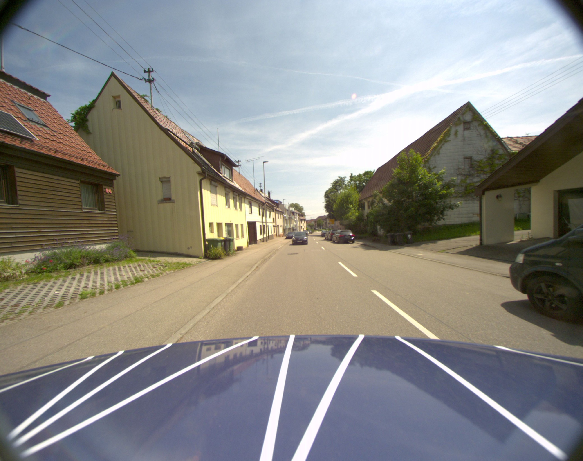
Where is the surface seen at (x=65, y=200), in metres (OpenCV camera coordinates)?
(-7.40, -1.04, 6.67)

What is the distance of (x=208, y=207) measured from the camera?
11.0 metres

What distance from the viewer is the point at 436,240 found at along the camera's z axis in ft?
49.5

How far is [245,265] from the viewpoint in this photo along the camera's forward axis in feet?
30.6

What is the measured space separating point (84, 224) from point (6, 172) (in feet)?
7.39

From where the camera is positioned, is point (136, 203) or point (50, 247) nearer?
point (50, 247)

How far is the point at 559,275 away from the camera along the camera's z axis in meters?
3.15

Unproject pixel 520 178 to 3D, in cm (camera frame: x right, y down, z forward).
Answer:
(1080, -256, 970)

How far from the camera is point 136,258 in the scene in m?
9.19

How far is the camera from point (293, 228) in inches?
2972

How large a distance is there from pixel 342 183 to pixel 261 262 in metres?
60.5

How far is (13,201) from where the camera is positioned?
5.41 m

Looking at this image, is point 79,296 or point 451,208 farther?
point 451,208

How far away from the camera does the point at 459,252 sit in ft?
34.6

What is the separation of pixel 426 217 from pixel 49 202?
68.3ft

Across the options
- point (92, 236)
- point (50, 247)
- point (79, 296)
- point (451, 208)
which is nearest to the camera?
point (79, 296)

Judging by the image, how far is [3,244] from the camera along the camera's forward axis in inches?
205

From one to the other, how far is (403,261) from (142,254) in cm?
1297

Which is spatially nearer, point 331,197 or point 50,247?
point 50,247

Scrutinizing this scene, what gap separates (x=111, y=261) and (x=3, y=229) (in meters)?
2.62

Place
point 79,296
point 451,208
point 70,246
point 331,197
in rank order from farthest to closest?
point 331,197
point 451,208
point 70,246
point 79,296

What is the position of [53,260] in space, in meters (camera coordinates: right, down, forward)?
(-7.01, 0.80, 5.99)

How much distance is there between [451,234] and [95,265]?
68.1 ft
